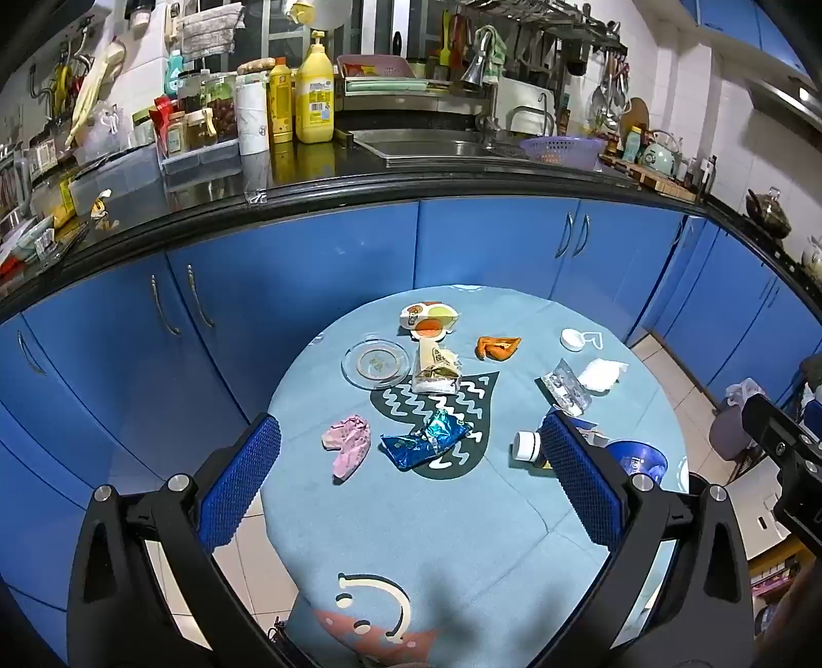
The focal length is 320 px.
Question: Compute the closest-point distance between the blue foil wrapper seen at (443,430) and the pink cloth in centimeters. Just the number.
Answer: 1.3

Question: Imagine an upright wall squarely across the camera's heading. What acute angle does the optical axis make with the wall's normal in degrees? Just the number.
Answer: 42

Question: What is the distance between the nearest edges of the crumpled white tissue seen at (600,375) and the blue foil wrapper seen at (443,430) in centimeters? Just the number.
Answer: 17.5

